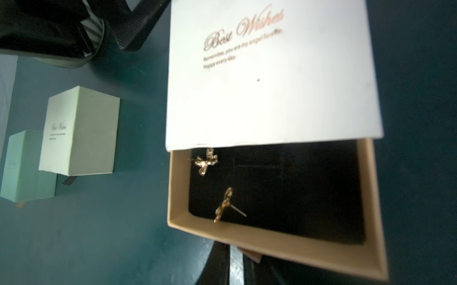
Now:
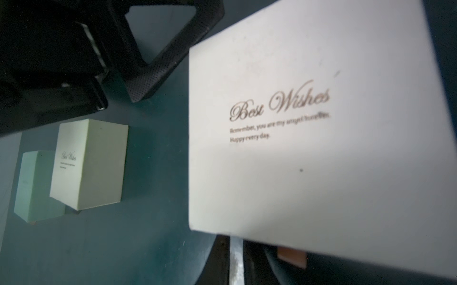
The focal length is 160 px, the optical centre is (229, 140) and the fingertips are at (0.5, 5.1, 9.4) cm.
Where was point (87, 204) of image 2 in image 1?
[78, 171]
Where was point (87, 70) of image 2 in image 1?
[72, 9]
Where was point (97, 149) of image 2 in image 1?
[89, 117]
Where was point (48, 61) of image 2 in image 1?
out of view
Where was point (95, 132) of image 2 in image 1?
[86, 100]
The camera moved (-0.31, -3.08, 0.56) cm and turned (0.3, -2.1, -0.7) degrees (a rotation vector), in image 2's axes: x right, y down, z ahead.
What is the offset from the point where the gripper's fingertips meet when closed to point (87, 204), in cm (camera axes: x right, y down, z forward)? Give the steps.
Same point in image 1: (78, 171)
Lens distortion: small
Without the rotation = (78, 171) rotated by (-0.3, 2.1, 0.7) degrees = (88, 169)
Disparity in y = 169 - 204 = -35 px
Pixels from centre = 169 - 140 = 29 px
Depth = (focal length · move down - pixels from centre · move ahead) / disparity = (160 · (-3.08) - 29 · 0.56) / (-35) = (-492.8 - 16.24) / (-35) = -509.04 / (-35) = 14.5 cm
Right of the camera ≈ -12.9 cm
Down from the camera ≈ 5.4 cm
From the fingertips = (right, down, depth) - fingertips = (-12.9, 5.4, 14.5) - (0.5, 5.1, 9.4) = (-13.4, 0.3, 5.1) cm
Would closing now pinch that exact spot? no
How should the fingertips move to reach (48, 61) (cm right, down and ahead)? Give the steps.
Same point in image 1: out of view, so can't triangulate
Estimated depth ≈ 7.6 cm
Right of the camera ≈ -8.6 cm
Down from the camera ≈ -3.5 cm
From the fingertips = (right, down, depth) - fingertips = (-8.6, -3.5, 7.6) - (0.5, 5.1, 9.4) = (-9.1, -8.6, -1.8) cm
Would closing now pinch that exact spot? no
